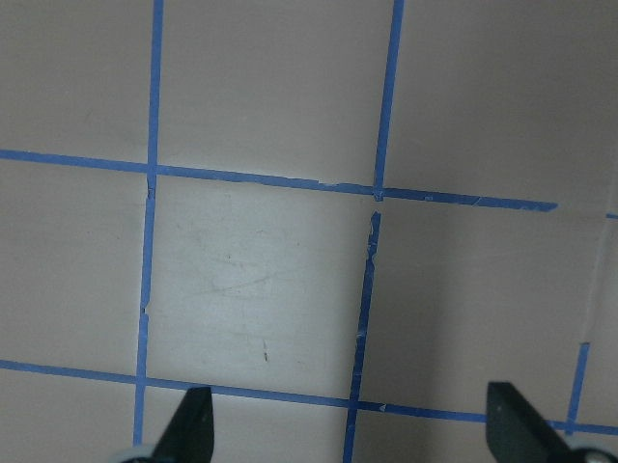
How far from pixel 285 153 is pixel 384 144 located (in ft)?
0.340

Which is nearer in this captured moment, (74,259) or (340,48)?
(340,48)

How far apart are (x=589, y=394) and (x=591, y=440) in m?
0.055

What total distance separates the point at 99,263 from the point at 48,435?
0.219m

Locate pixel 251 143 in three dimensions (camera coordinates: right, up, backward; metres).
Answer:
(-0.064, 0.092, -0.466)

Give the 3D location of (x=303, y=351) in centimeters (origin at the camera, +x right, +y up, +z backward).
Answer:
(-1.1, -13.4, -49.4)

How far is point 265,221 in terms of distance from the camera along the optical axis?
476 mm

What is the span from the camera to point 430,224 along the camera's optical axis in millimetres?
471

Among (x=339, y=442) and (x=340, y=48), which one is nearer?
(x=340, y=48)

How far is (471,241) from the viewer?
47.2cm

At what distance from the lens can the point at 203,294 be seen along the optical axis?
489 millimetres

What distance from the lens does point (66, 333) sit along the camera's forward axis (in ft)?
1.644

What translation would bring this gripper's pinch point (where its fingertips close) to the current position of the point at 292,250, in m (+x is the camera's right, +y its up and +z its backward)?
(-0.035, 0.038, -0.319)

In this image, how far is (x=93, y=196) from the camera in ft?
1.573

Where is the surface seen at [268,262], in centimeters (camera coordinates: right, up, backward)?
(-4.8, -3.4, -48.2)

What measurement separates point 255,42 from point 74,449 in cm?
50.3

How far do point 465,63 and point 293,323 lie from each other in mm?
325

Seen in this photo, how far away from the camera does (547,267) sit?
473 millimetres

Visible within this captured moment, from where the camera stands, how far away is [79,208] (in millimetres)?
482

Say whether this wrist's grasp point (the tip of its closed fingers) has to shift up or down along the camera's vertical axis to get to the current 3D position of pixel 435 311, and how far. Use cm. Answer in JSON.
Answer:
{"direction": "down", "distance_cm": 2.8}

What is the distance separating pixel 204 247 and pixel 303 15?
0.260 metres

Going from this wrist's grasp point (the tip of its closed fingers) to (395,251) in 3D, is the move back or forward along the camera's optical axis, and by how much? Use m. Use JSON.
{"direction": "forward", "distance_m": 0.315}

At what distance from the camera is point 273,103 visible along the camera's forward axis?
0.460 meters

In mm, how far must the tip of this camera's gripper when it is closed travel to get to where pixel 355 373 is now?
351
